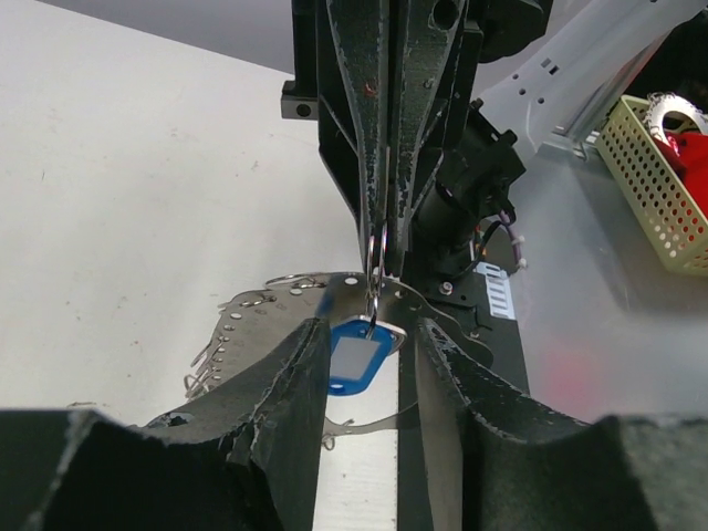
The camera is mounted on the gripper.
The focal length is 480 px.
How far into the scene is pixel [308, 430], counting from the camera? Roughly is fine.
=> 4 in
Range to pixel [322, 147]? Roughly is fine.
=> 8 in
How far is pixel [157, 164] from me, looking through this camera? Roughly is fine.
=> 19 in
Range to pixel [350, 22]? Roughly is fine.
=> 6 in
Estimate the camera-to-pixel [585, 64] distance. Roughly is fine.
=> 16 in
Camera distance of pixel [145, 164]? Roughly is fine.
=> 19 in
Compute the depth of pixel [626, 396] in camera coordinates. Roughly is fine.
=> 18 in
